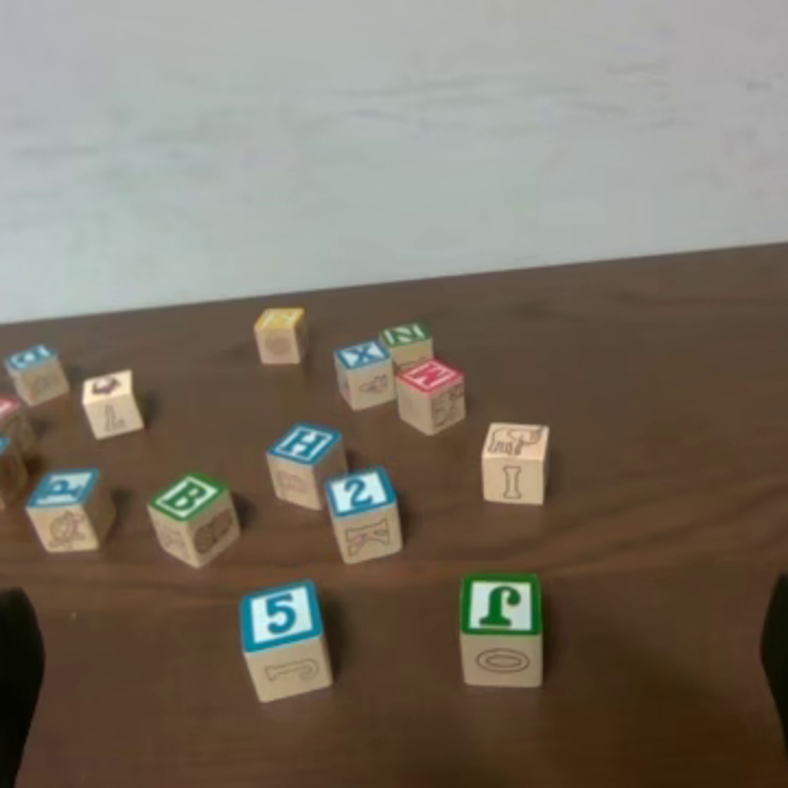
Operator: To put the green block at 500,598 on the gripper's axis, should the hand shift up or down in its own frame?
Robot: down
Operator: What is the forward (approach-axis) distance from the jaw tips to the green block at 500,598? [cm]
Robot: 14.3
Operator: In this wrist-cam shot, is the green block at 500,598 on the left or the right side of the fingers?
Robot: right
